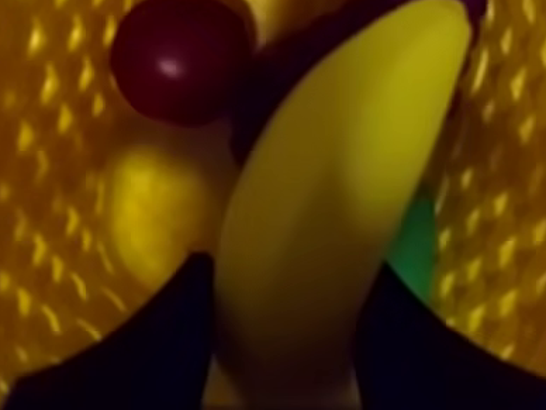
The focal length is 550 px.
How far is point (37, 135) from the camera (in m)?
0.143
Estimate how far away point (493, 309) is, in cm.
18.5
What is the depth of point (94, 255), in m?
0.186
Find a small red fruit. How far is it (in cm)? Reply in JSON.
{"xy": [182, 48], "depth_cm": 16.1}
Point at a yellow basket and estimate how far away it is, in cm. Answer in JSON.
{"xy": [89, 188], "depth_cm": 18.0}
